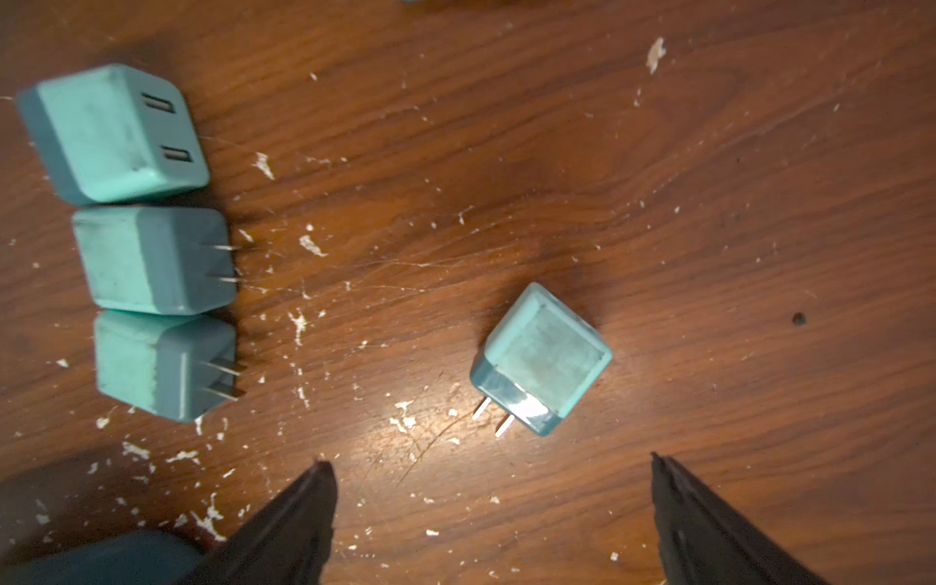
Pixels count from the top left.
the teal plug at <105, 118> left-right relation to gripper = left
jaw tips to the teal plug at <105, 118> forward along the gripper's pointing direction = 74 mm
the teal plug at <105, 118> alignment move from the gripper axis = left 142 mm, up 88 mm
